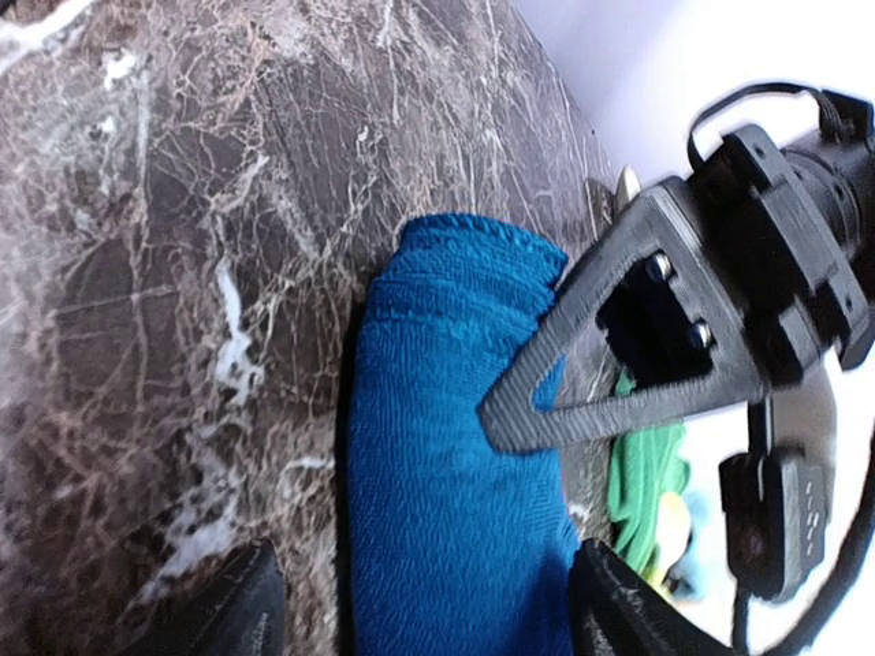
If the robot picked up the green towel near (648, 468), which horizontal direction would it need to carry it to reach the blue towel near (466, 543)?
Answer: left
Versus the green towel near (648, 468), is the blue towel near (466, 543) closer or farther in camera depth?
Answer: closer
